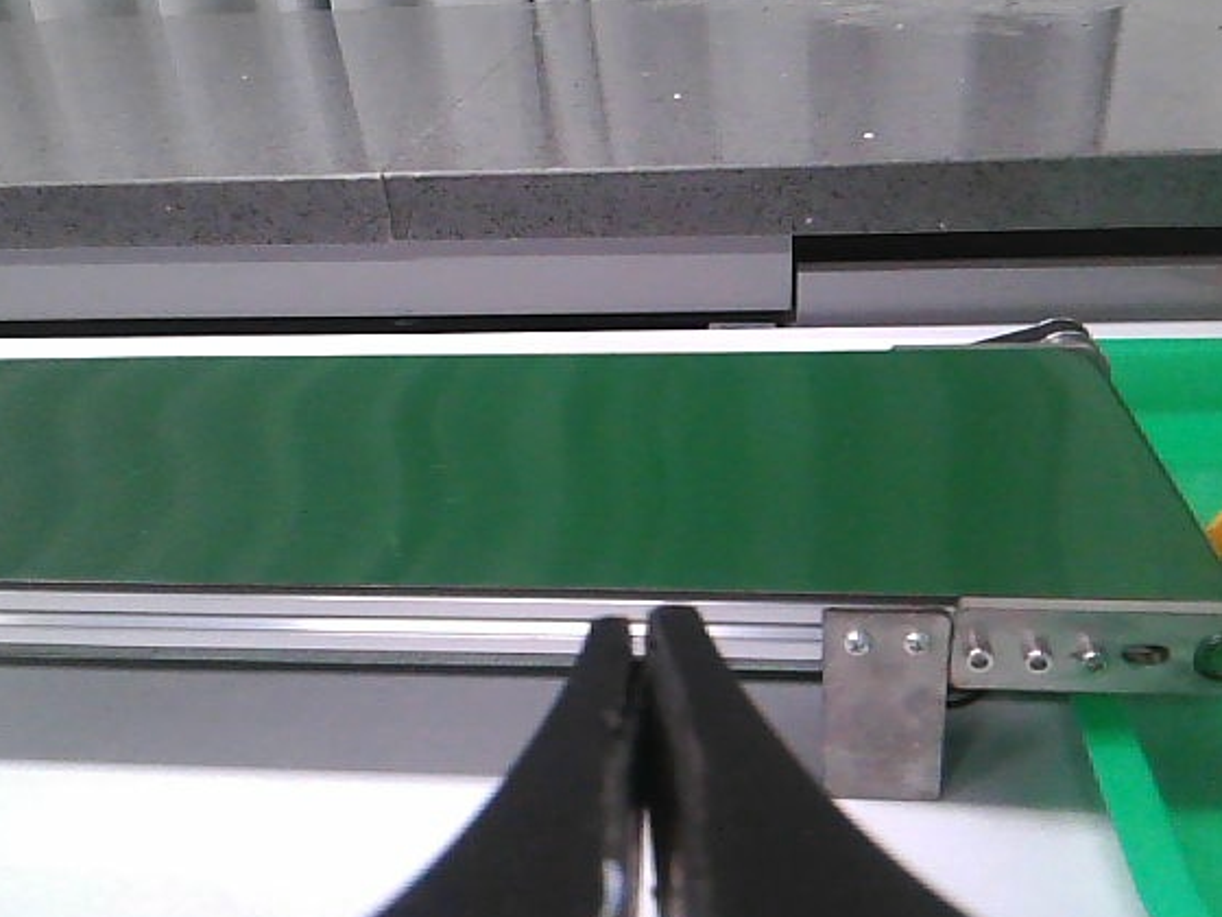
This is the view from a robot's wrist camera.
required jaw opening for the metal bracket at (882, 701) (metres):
0.033
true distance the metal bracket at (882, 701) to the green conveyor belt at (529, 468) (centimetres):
13.3
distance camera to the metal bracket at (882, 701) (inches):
11.7
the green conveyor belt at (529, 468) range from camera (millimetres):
355
